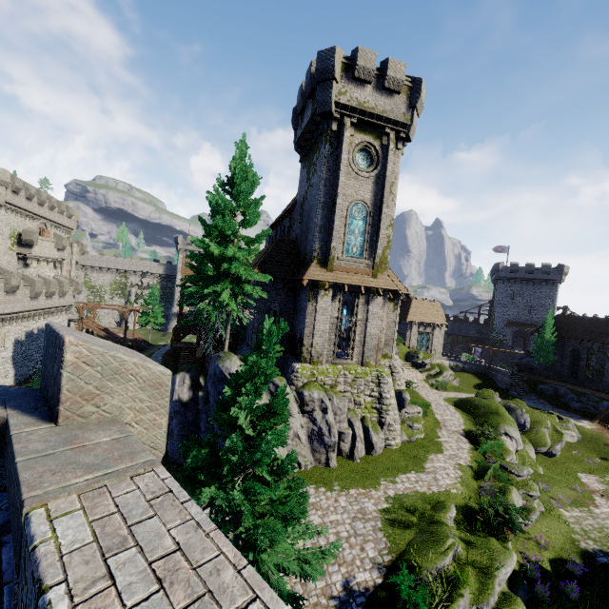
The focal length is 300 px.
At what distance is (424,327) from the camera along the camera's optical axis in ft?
146

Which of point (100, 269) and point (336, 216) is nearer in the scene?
point (336, 216)

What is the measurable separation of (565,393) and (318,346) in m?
34.9

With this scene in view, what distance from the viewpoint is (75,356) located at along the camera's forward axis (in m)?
3.39

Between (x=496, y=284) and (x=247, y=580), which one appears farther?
(x=496, y=284)

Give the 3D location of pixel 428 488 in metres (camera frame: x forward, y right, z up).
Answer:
(16.77, 6.84, -10.14)

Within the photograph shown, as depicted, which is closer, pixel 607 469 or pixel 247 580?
pixel 247 580

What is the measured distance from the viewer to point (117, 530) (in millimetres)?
2090

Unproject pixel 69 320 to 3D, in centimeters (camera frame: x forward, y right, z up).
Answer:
(4750, -3659, -245)

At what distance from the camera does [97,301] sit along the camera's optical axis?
7038 centimetres

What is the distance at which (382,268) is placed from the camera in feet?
71.5

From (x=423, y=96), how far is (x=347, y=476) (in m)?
25.2

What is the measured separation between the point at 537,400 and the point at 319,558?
39854 millimetres

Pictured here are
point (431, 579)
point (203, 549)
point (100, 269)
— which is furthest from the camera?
point (100, 269)

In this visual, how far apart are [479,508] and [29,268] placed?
55.3 m

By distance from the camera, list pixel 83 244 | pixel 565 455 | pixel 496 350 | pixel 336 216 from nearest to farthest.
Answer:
1. pixel 336 216
2. pixel 565 455
3. pixel 83 244
4. pixel 496 350

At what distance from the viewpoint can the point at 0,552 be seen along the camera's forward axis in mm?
2943

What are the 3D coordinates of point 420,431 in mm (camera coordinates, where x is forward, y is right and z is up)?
(23094, 8768, -9634)

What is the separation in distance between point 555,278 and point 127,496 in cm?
7363

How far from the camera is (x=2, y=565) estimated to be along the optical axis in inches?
111

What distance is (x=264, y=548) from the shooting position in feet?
25.0

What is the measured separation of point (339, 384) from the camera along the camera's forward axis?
67.4ft

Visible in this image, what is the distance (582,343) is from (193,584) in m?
54.7
